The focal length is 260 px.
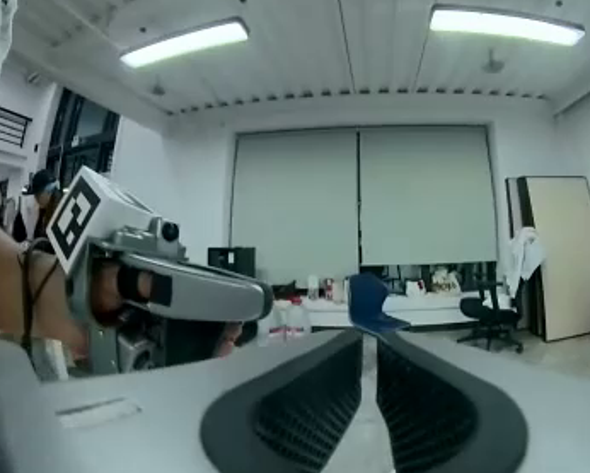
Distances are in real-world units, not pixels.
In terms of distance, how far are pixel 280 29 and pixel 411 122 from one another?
6.413 feet

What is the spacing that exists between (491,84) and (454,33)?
1.134 meters

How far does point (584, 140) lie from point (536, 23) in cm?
216.0

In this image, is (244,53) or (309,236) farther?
(309,236)

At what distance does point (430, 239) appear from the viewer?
2.941 m

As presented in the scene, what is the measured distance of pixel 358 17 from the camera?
165.6cm

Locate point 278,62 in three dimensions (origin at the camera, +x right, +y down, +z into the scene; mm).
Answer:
(-267, -1815, 2439)

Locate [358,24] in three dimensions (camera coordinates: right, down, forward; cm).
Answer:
(43.6, -181.3, 173.7)

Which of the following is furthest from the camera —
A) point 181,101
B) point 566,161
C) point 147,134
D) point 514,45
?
point 147,134

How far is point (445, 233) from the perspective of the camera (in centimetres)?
287.0

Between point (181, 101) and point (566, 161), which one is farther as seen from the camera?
point (181, 101)

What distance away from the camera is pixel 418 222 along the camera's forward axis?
2.988 metres

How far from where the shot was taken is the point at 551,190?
193.8 cm

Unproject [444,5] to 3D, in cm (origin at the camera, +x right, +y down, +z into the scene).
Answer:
(82.1, -143.3, 102.4)

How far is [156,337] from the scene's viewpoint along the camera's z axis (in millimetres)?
215

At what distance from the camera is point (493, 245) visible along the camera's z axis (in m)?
2.650

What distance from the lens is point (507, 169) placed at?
2.389 metres

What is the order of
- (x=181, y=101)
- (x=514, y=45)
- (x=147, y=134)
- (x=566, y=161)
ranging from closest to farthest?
(x=514, y=45)
(x=566, y=161)
(x=181, y=101)
(x=147, y=134)

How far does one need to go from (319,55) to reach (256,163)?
1801 mm

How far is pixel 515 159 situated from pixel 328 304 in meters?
3.103

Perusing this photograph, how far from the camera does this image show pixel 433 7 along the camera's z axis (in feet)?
3.468

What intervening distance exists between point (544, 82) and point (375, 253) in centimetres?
312.2

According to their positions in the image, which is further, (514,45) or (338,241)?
(338,241)
